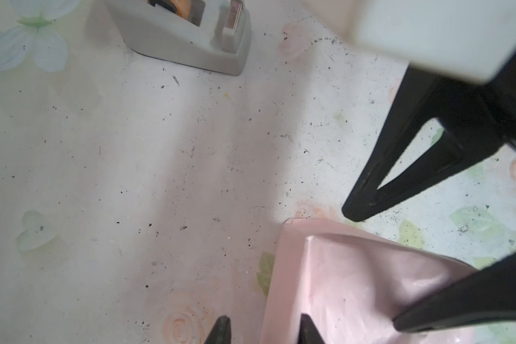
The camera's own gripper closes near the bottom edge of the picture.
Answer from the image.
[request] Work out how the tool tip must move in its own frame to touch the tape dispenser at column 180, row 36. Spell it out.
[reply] Left three inches; up four inches; forward seven inches
